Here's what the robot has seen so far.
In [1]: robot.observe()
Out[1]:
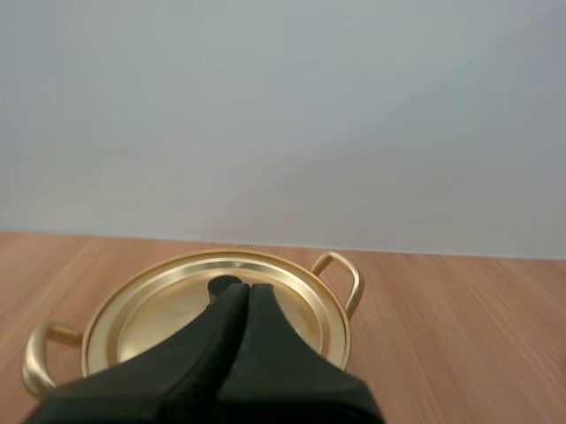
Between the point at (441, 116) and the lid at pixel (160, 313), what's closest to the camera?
the lid at pixel (160, 313)
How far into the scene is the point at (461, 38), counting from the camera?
about 34.9 cm
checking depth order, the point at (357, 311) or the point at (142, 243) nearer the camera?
the point at (357, 311)
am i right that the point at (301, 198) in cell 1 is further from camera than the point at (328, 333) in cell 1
yes
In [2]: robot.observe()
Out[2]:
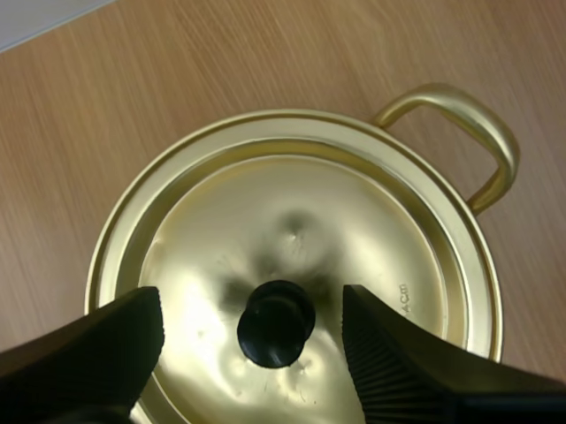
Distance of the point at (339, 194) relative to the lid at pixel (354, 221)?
about 1.2 cm
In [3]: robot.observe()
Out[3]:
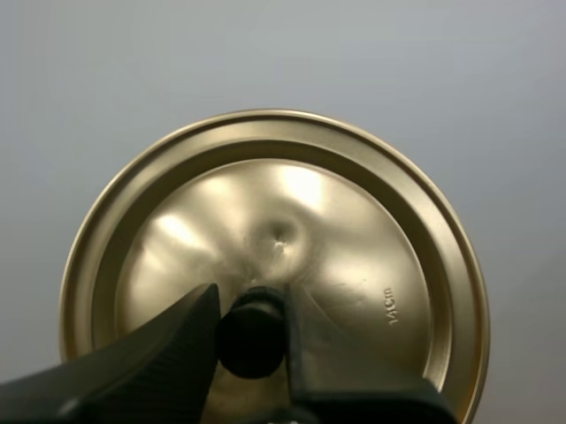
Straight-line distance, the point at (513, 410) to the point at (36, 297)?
about 65.9 cm
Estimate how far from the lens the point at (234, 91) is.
about 40.4 cm
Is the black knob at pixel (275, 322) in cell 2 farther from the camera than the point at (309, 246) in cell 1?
no
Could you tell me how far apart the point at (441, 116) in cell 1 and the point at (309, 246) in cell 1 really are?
about 22.1 cm
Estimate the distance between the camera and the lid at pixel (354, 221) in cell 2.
about 14.2 cm
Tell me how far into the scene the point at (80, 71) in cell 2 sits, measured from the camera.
about 22.4 cm
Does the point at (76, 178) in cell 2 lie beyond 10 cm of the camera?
yes
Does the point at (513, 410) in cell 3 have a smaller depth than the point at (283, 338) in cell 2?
no
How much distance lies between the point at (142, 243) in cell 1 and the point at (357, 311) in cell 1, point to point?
about 27.2 cm
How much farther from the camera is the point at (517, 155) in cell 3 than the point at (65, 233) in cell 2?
18.1 cm
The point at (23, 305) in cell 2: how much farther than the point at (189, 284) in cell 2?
about 8.2 cm
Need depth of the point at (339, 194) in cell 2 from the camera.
about 14.3 cm
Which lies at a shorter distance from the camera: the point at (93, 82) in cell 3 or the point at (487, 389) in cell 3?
the point at (93, 82) in cell 3
